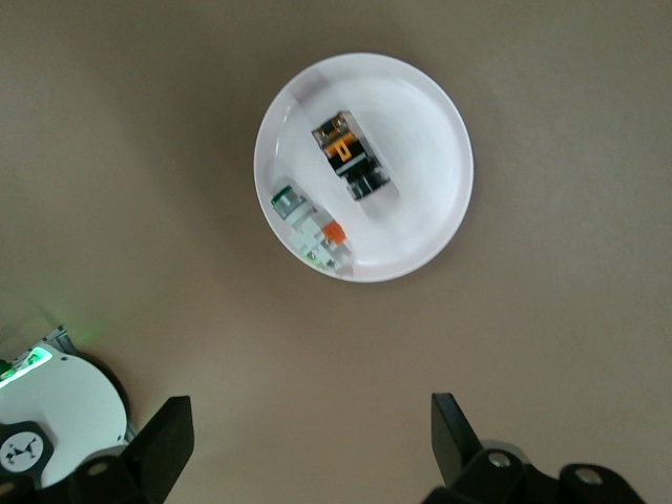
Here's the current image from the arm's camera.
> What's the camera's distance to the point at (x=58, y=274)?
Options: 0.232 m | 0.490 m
0.490 m
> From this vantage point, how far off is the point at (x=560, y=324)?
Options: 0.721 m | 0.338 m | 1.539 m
0.338 m
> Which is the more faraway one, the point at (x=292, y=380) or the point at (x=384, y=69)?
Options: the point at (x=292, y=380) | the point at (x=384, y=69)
the point at (x=292, y=380)
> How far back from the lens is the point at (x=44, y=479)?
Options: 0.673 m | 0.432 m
0.432 m
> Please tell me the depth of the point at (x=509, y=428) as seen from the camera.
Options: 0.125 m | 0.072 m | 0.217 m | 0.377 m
0.377 m
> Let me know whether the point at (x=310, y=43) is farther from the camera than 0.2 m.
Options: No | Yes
Yes
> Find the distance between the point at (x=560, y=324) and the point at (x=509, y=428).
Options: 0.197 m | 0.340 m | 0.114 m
0.114 m
